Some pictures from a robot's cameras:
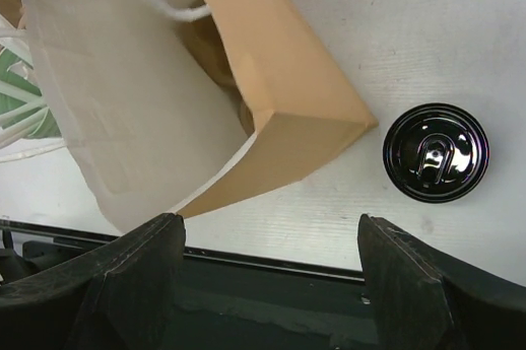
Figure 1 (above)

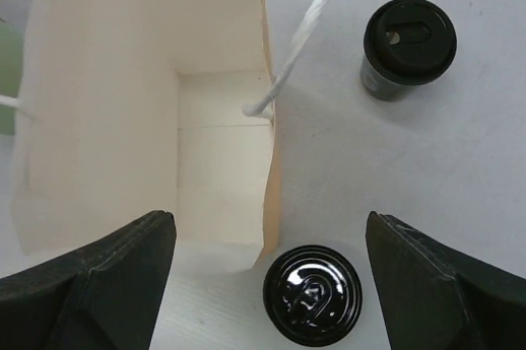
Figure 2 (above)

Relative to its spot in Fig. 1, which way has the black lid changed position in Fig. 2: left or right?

left

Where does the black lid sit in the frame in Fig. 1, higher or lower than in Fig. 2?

higher

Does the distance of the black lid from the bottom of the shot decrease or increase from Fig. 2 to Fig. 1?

increase

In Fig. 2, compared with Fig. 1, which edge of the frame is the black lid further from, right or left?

right

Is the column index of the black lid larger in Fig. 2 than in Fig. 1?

no

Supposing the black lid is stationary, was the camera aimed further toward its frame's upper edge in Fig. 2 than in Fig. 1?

yes

